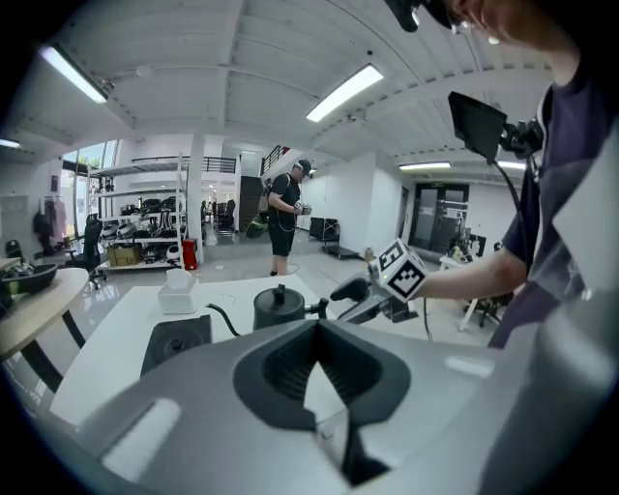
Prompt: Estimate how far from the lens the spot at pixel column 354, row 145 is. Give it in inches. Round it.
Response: 121 in.

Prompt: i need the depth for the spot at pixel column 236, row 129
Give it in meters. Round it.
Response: 2.27 m.

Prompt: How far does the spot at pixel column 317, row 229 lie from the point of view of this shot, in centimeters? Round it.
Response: 446 cm.

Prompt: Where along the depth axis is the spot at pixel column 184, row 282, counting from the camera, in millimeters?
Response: 394 mm.

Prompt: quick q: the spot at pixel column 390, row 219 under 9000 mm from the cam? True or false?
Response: True.

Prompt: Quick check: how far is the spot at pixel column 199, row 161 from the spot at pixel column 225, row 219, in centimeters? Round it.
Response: 265 cm.

